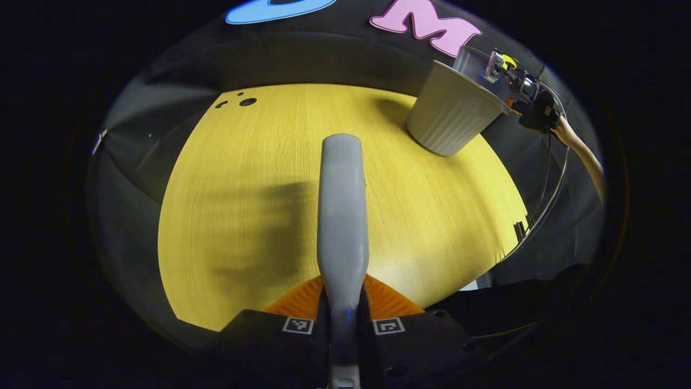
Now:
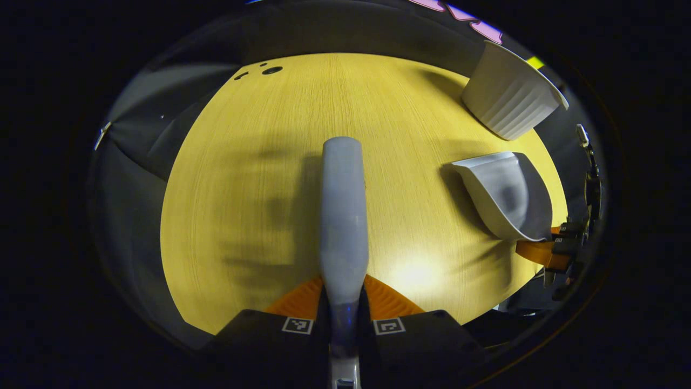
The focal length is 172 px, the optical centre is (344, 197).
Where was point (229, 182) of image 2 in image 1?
[219, 201]
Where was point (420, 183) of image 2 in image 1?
hidden
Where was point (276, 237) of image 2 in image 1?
[258, 242]
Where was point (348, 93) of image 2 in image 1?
[312, 125]
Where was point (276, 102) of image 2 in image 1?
[253, 133]
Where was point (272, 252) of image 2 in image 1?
[256, 254]
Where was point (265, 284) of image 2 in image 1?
[252, 280]
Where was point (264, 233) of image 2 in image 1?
[249, 240]
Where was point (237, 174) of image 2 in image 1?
[225, 194]
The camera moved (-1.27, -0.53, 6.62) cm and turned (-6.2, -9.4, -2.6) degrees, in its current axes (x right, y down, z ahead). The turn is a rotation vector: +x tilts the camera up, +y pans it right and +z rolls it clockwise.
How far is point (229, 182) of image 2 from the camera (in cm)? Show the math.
Same point in image 1: (219, 201)
Lens distortion: too large to triangulate
Depth by eye: about 18.7 cm
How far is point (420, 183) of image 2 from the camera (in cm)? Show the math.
Same point in image 1: hidden, so can't triangulate
Depth by eye: about 19.7 cm
